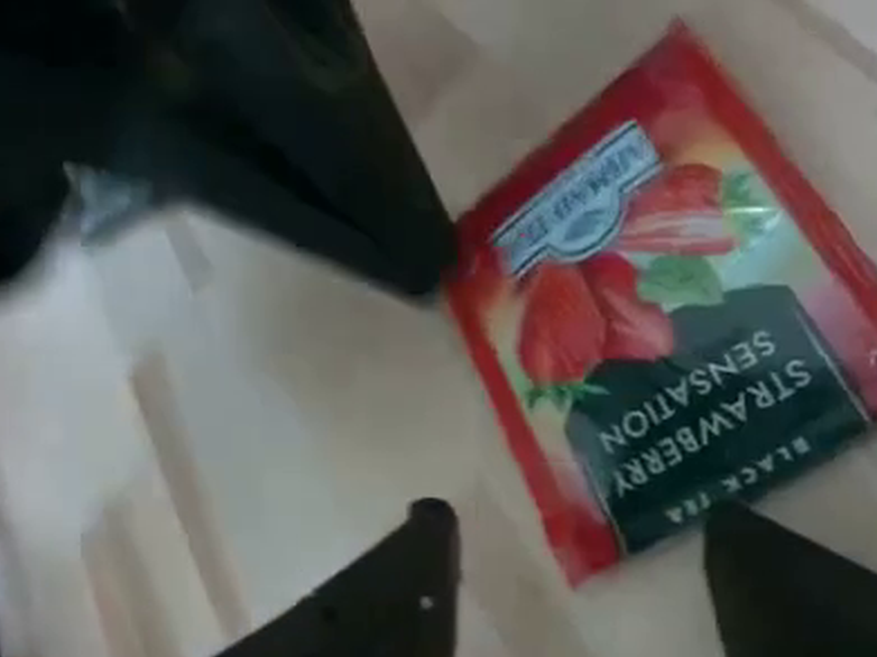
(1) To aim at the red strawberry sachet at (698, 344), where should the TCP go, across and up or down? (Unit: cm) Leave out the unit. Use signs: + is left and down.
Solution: [-1.9, -2.3]
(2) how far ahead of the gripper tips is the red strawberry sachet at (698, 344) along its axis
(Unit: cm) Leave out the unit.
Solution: 1.7
